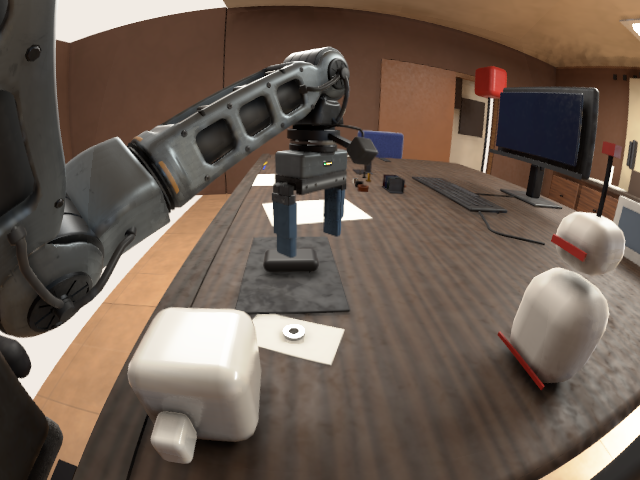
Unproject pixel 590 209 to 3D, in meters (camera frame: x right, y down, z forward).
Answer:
(3.745, -0.422, 2.874)

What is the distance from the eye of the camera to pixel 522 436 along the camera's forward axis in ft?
0.967

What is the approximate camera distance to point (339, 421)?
0.359 metres

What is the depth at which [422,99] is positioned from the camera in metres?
4.124

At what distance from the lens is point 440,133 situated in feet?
14.320

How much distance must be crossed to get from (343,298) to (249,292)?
0.210 metres

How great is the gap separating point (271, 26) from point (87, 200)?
462.6 cm

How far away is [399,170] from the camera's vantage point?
2.366m

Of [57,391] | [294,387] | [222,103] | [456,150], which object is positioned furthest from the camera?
[456,150]

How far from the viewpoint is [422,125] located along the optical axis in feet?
14.085

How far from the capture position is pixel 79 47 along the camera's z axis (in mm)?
3100

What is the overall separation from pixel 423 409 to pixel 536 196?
77.44 inches

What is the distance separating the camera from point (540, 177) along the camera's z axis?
162.1cm

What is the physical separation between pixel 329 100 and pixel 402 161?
2.836 m

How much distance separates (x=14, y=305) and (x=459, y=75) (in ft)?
17.907

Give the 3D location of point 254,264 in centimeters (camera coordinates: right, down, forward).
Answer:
(-17.3, 6.5, 76.7)

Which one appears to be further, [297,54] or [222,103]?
[297,54]

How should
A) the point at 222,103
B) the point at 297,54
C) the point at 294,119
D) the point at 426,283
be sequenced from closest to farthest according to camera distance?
the point at 222,103 < the point at 294,119 < the point at 297,54 < the point at 426,283

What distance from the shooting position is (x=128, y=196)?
0.173m

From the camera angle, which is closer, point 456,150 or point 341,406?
point 341,406

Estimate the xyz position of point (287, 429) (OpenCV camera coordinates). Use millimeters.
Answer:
(-44, 257, 344)

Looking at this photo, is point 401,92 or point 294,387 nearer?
point 294,387

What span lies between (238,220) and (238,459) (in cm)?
91.1
